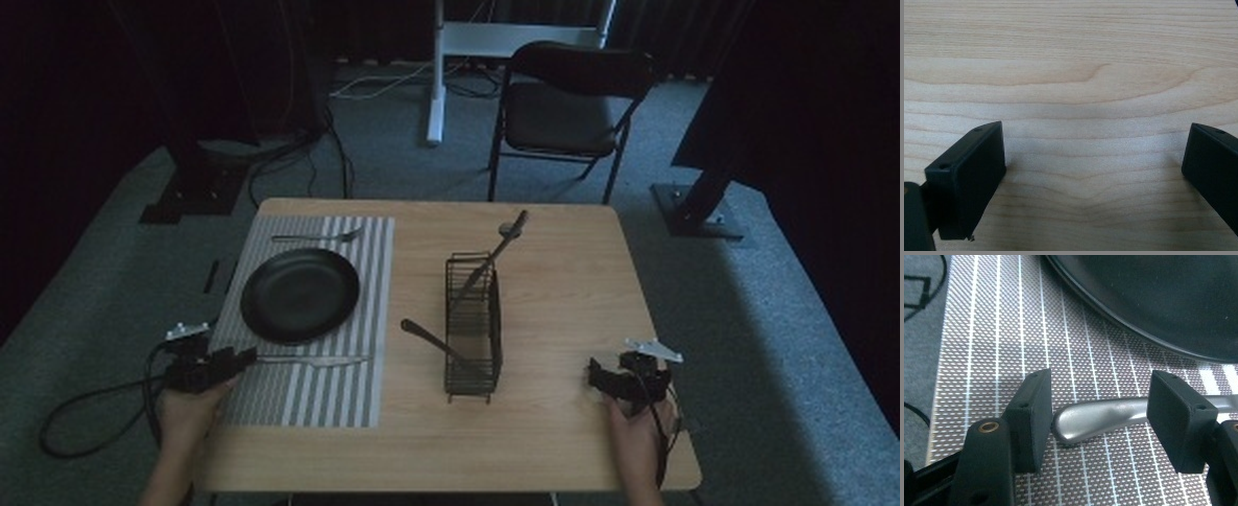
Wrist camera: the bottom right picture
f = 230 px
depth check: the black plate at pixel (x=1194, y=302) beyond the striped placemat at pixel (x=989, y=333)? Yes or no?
yes

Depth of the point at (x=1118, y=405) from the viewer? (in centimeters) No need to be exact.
12

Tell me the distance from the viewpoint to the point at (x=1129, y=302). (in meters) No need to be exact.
0.15

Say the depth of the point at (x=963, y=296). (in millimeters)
129

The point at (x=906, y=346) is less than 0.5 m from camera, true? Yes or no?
no

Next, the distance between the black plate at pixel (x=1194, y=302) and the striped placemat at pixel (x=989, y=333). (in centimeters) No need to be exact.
15

